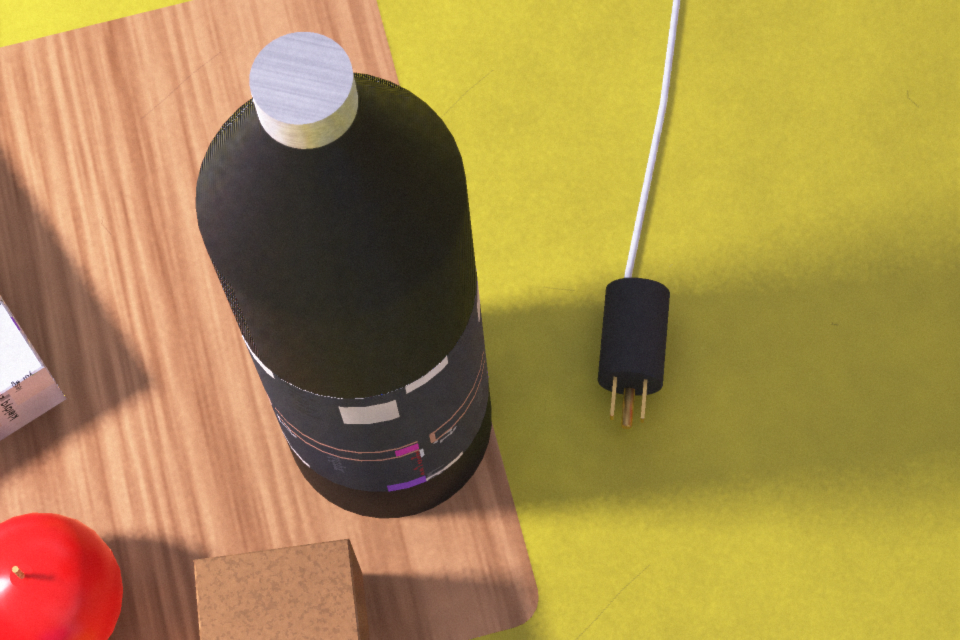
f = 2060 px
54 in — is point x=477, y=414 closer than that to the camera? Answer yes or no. yes
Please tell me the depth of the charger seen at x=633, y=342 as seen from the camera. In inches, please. 33.8 in from the camera.
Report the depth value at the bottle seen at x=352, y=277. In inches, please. That's 25.2 in.
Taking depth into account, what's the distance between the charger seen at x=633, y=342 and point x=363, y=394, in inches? Approximately 6.9 in.
